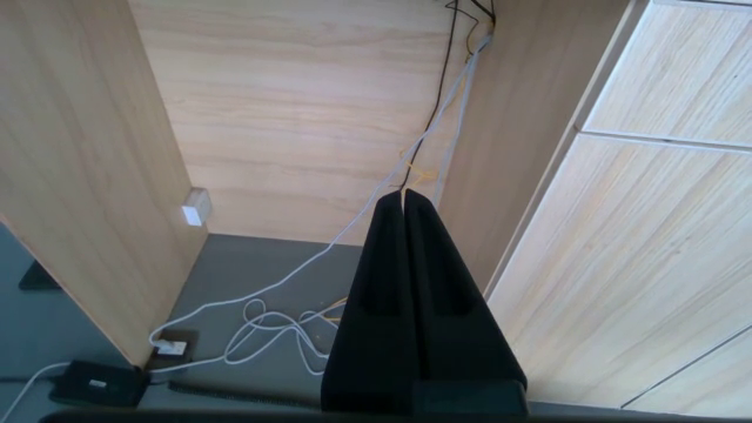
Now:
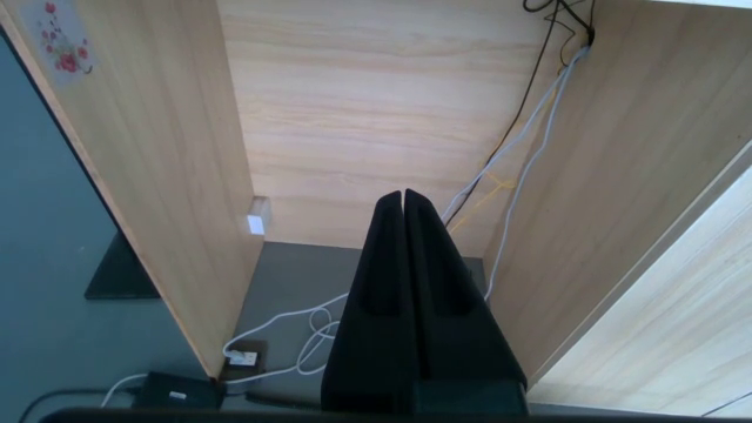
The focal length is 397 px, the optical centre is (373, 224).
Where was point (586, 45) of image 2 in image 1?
[490, 33]
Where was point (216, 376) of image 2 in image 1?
[141, 365]
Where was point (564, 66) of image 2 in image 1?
[470, 54]
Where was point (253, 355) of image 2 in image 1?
[182, 344]
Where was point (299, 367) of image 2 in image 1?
[226, 356]
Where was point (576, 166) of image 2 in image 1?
[479, 154]
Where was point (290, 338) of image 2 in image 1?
[222, 329]
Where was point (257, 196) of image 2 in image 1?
[195, 188]
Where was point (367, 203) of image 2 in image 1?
[302, 195]
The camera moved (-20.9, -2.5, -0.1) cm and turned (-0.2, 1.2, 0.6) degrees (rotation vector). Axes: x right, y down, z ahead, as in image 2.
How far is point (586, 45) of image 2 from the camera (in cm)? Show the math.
In image 1: (490, 33)
Lens distortion: small
Corrected for the turn = (490, 33) rotated by (0.2, -1.2, -0.6) degrees = (479, 31)
Disparity in x = 479 − 586 = -107 px
Pixels from centre = 479 − 373 = 106 px
Depth = (focal length × move right − pixels from centre × move ahead) / disparity = (397 × (-20.9) − 106 × (-0.1)) / (-107) = (-8297.3 − (-10.6)) / (-107) = -8286.7 / (-107) = 77.4 cm
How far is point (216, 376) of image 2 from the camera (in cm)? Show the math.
In image 1: (141, 365)
Lens distortion: small
Corrected for the turn = (141, 365) rotated by (0.2, -1.2, -0.6) degrees = (132, 368)
Disparity in x = 132 − 216 = -84 px
Pixels from centre = 132 − 373 = -241 px
Depth = (focal length × move right − pixels from centre × move ahead) / disparity = (397 × (-20.9) − (-241) × (-0.1)) / (-84) = (-8297.3 − 24.1) / (-84) = -8321.4 / (-84) = 99.1 cm
